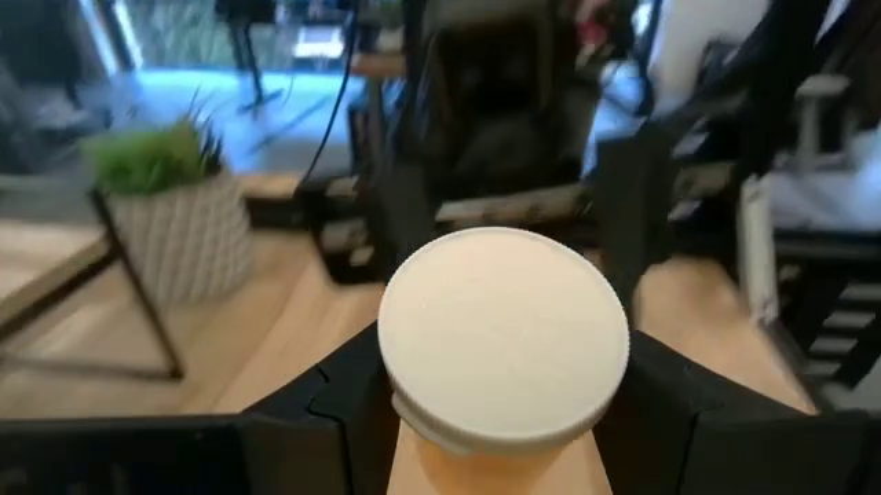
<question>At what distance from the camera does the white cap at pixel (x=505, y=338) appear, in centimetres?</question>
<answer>7.8 centimetres, roughly.</answer>
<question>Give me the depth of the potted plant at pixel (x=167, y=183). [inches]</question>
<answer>Its depth is about 16.4 inches.</answer>
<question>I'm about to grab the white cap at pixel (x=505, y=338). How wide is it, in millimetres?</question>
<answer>That'd be about 43 millimetres.</answer>
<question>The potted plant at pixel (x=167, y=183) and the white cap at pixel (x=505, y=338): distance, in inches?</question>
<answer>~17.5 inches</answer>
